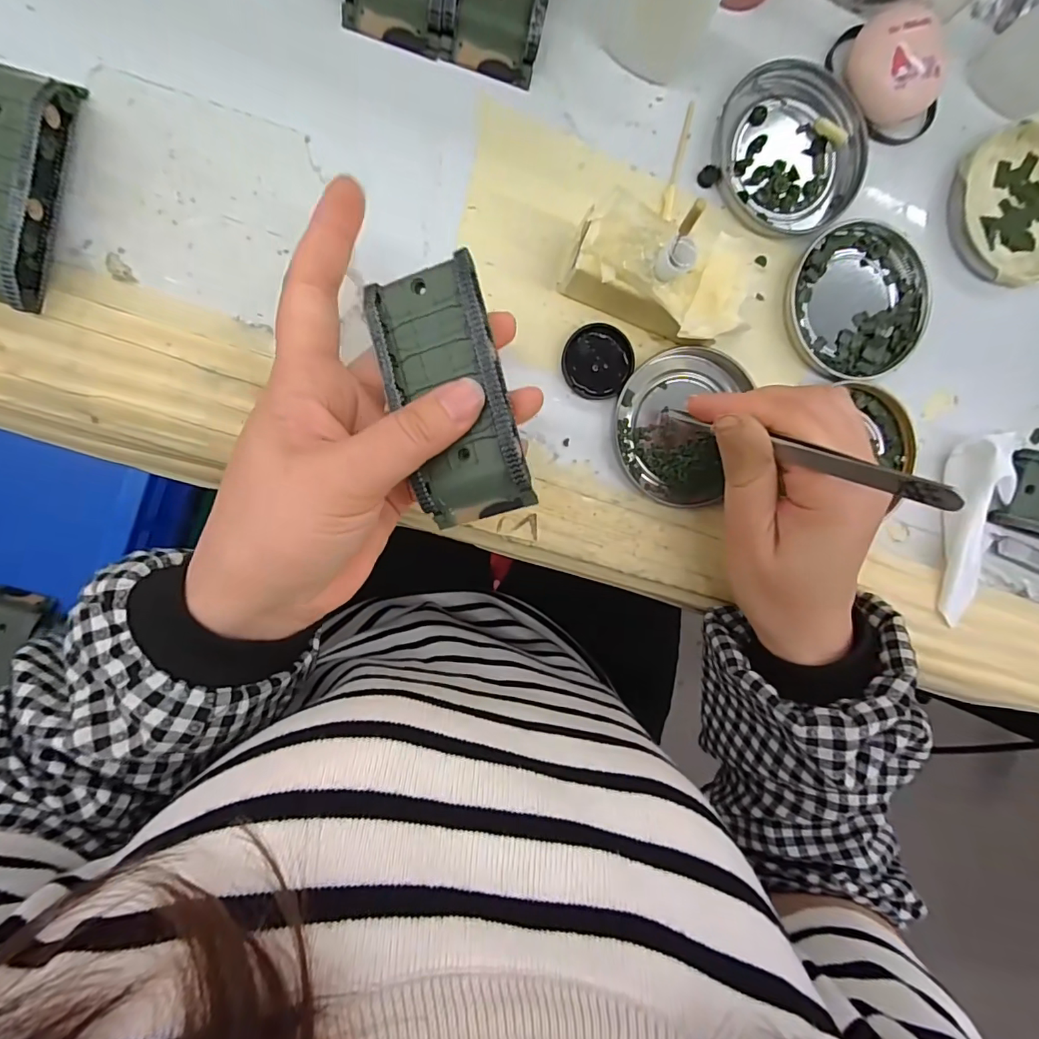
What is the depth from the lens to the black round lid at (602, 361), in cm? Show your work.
Opposite edges: (598, 322), (598, 400)
Physical span parallel to the image plane ≈ 3.9 cm
Span in the image = 400 − 322 = 78 px
Focal length ≈ 500 px
Distance = focal length × physical span / span in the image = 500 × 3.9 / 78 = 25.0 cm
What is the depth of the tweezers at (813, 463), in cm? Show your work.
Opposite edges: (661, 413), (963, 504)
Physical span parallel to the image plane ≈ 13.2 cm
Span in the image = √((963 − 661)² + (504 − 413)²) = 315 px
Distance = focal length × physical span / span in the image = 500 × 13.2 / 315 = 21.0 cm
